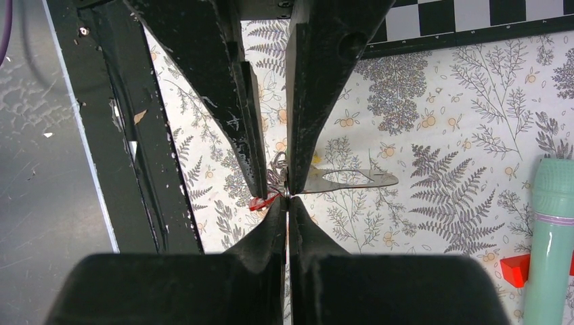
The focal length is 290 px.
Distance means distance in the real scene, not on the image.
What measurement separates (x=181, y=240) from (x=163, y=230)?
0.098 feet

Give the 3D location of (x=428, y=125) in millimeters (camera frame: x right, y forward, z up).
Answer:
(167, 350, 48)

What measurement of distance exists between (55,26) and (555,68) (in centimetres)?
63.0

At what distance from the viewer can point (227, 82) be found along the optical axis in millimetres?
86

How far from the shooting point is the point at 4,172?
43.0cm

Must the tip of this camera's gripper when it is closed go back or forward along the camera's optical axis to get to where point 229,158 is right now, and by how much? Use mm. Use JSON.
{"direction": "forward", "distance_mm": 236}

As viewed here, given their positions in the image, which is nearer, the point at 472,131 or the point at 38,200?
the point at 472,131

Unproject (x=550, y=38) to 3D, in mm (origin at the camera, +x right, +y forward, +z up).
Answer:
(292, 325, 142)

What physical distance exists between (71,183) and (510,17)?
1.940 feet

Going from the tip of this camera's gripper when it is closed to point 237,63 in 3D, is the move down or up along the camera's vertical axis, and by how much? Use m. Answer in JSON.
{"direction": "up", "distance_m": 0.048}

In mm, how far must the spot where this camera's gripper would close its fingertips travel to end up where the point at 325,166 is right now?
228

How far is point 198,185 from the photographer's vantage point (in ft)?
1.296

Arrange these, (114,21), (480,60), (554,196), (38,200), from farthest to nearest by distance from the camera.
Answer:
1. (38,200)
2. (114,21)
3. (480,60)
4. (554,196)

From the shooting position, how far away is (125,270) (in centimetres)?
3.2

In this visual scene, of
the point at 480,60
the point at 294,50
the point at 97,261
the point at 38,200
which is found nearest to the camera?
the point at 97,261

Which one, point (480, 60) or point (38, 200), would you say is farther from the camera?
point (38, 200)

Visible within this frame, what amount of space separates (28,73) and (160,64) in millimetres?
199

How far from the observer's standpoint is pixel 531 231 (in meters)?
0.347

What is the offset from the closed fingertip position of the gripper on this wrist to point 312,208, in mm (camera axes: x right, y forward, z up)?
(30, 229, -36)

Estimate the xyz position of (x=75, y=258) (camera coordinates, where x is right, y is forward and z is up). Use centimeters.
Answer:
(-31.8, 42.9, -13.8)

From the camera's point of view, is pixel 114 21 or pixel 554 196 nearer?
pixel 554 196

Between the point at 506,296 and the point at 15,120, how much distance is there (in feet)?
2.315

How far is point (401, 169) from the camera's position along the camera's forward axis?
359 millimetres

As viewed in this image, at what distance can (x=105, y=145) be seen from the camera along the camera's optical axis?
1.327ft

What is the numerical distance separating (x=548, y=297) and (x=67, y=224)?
624mm

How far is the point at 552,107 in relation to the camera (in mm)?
331

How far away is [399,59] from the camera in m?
0.348
